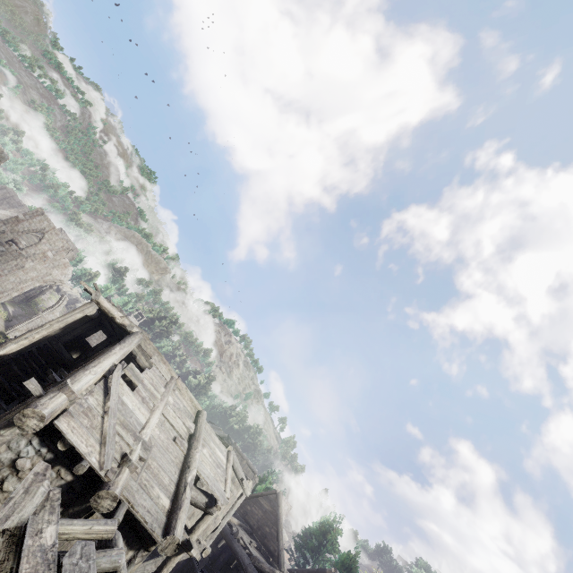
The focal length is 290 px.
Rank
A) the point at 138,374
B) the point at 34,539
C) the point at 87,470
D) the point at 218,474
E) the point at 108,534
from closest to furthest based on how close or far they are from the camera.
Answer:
the point at 34,539
the point at 108,534
the point at 87,470
the point at 138,374
the point at 218,474

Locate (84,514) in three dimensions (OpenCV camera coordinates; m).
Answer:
(-4.91, 5.54, 6.96)

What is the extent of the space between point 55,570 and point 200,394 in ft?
240

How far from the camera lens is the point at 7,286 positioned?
3338 centimetres

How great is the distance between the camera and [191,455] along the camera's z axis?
10.4m

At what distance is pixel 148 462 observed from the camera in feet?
28.2

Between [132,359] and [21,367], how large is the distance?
5302mm

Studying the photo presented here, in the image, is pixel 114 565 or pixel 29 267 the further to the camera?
pixel 29 267

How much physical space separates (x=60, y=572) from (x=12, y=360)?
14712 millimetres

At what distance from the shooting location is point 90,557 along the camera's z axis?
142 inches

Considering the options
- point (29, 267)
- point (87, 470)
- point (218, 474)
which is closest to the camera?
point (87, 470)

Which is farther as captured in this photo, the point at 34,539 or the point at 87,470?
the point at 87,470

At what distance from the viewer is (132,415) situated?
9.18 metres

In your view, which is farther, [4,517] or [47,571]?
[4,517]

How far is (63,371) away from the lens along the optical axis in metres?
11.5

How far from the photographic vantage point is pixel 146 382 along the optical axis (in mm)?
10922

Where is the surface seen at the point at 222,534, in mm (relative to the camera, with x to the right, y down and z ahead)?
(-4151, 16053, 18578)

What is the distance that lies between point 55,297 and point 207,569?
7465 centimetres

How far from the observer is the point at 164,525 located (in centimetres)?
771

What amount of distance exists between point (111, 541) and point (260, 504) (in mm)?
21460

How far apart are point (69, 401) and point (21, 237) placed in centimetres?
5105

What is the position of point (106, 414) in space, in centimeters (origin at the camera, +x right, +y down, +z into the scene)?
(-502, 359, 802)

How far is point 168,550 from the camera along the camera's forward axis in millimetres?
7438
